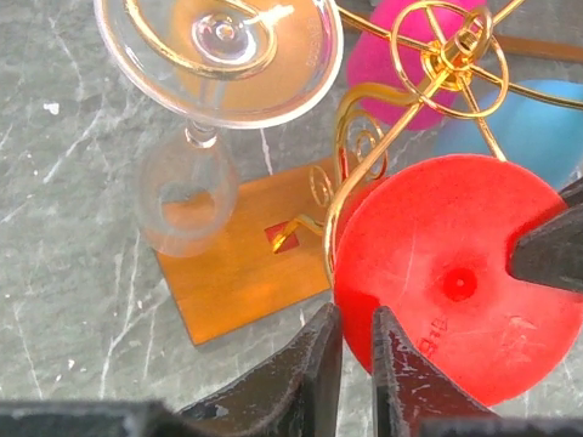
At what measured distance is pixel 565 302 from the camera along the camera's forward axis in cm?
14.1

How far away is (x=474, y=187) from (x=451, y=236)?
15 millimetres

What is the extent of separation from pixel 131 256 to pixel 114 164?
0.09 m

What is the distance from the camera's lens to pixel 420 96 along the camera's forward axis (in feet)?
0.66

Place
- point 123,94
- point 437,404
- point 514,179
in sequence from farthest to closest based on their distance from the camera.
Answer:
point 123,94 → point 514,179 → point 437,404

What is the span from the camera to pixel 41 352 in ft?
1.44

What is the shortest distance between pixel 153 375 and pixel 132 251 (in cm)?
10.7

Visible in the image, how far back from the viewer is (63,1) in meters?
0.54

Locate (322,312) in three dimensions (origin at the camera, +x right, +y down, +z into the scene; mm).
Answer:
(8, 23, 130)

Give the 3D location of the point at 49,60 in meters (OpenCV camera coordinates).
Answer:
(-0.211, -0.140, 0.514)

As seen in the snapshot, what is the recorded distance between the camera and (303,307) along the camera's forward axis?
19.48 inches

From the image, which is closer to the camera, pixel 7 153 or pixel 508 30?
pixel 7 153

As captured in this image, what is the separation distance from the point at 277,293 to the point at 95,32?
11.76 inches

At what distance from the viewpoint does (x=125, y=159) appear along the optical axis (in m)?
0.50

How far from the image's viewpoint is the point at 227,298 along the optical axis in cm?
46.2

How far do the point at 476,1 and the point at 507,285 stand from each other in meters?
0.22

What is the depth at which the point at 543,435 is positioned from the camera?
3.0cm

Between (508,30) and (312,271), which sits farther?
(508,30)

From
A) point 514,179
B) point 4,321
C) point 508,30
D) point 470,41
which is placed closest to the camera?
point 514,179

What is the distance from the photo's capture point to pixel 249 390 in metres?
0.09

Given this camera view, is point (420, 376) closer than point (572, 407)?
Yes

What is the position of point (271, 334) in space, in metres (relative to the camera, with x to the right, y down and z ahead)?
(-0.017, 0.106, 0.480)
